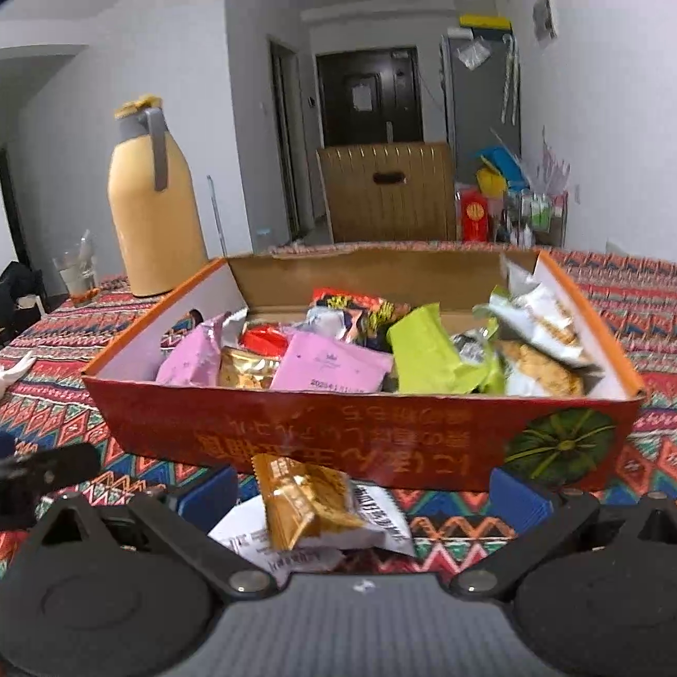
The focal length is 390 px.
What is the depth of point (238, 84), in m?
2.08
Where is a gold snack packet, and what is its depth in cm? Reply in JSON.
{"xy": [307, 499], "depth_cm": 15.1}
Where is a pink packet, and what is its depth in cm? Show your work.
Location: (316, 363)
Endpoints: (282, 360), (392, 365)
Span in pixels = √((392 - 282)² + (365 - 360)²) = 110 px
Actual span ≈ 7.1 cm
Distance from the camera = focal length · actual span / span in pixels = 390 · 7.1 / 110 = 25.2 cm
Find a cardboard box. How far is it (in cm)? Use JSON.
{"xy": [391, 440], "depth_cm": 18.2}
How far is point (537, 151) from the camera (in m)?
1.99
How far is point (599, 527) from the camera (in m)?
0.07
